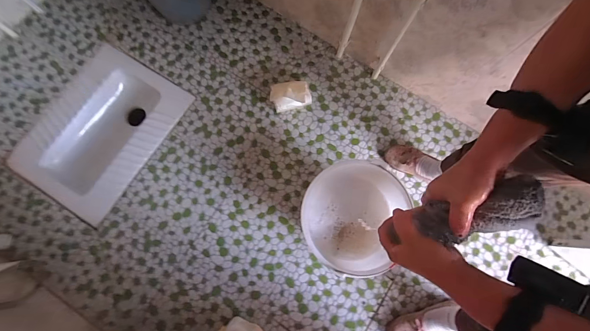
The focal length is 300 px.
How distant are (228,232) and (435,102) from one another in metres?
0.85

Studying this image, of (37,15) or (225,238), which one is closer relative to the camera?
(225,238)

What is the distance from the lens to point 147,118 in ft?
3.43

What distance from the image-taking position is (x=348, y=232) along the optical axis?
2.825ft

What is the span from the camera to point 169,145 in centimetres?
102.2

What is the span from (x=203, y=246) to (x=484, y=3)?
3.287 feet

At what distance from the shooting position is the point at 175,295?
0.92 meters

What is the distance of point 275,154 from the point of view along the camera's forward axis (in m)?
1.03

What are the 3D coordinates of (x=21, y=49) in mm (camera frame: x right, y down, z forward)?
(-987, -420, 1047)

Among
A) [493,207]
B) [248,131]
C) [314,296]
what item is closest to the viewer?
[493,207]

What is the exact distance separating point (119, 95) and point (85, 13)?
0.34 metres

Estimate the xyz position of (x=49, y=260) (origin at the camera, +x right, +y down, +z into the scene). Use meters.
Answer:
(-0.777, 0.300, 0.927)

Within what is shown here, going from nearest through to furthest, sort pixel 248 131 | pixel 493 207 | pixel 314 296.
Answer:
pixel 493 207 → pixel 314 296 → pixel 248 131

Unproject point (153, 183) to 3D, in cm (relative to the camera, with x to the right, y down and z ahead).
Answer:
(-47.9, 6.0, 99.4)

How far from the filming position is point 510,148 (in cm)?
35.9

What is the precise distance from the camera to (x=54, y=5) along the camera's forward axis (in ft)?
3.56

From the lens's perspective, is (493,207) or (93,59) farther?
(93,59)

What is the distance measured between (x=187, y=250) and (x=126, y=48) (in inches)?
30.68

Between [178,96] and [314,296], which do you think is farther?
[178,96]

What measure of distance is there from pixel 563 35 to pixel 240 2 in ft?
3.58

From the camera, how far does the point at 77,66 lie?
105.9cm

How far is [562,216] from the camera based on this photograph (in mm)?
1018

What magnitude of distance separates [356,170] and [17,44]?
1275 mm
